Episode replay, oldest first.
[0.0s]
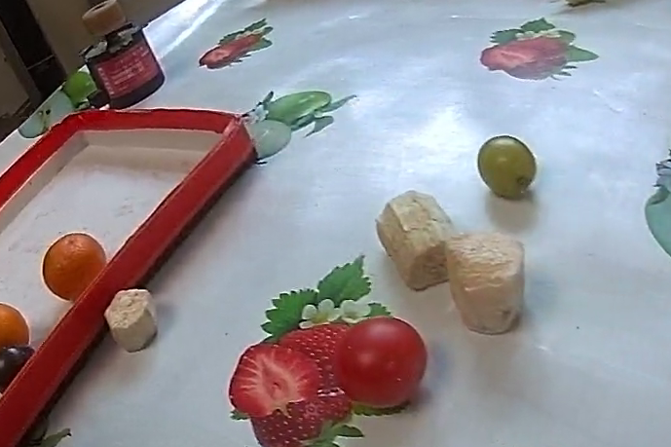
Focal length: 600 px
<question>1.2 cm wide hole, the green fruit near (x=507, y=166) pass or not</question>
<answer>no</answer>
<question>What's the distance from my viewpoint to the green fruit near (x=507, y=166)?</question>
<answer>25 cm</answer>
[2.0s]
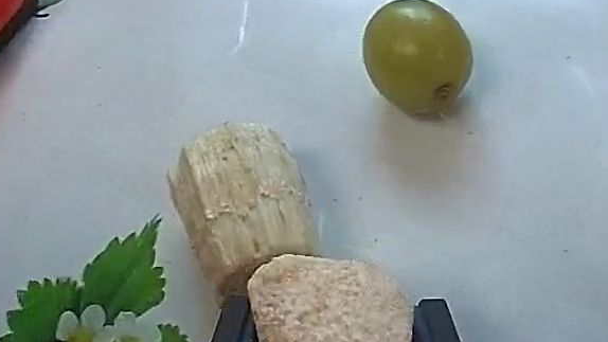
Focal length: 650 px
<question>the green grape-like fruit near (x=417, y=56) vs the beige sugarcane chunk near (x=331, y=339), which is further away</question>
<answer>the green grape-like fruit</answer>
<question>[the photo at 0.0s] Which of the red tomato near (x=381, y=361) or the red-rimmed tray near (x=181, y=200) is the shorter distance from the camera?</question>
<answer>the red tomato</answer>
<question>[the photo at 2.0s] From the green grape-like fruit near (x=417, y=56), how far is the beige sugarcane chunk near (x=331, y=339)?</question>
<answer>7 cm</answer>
